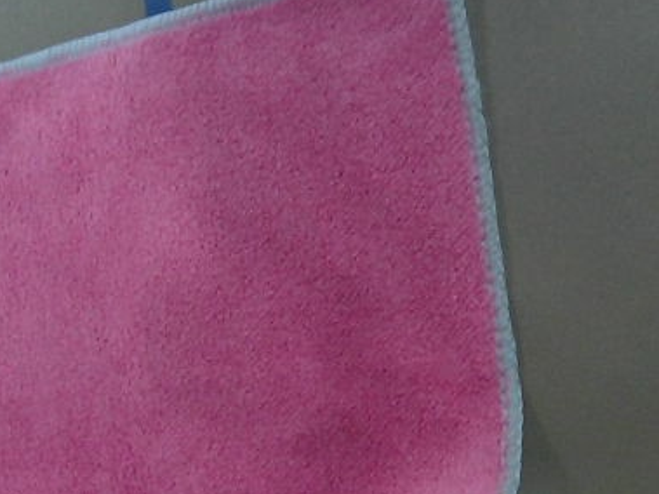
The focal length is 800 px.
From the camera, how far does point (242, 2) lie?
0.783 feet

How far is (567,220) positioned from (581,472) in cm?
6.5

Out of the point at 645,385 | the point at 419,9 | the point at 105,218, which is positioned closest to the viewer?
the point at 645,385

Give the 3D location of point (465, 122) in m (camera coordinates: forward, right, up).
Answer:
(0.216, 0.036, 0.033)

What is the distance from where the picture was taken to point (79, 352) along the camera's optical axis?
0.837 feet

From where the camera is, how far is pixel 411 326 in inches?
8.54

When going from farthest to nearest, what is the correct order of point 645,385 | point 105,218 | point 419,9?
point 105,218, point 419,9, point 645,385

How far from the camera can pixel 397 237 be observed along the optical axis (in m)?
0.219

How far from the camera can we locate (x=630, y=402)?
7.90 inches

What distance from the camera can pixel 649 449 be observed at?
7.82 inches

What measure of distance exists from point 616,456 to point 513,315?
4.4cm

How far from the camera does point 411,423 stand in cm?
21.8

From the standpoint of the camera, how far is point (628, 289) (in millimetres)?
202

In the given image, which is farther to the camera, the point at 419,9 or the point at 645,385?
the point at 419,9

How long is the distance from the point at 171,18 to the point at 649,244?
0.152m

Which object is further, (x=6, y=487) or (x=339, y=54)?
(x=6, y=487)

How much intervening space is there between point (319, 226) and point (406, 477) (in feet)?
0.240

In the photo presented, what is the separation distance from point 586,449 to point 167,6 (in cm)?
17.9

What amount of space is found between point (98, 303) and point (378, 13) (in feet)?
0.398

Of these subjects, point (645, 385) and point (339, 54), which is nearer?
point (645, 385)

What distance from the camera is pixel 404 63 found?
222 millimetres

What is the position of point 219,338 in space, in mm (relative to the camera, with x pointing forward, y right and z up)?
(236, -32, -27)

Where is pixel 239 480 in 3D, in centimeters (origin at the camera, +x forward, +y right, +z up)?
(23.2, -2.7, -6.9)
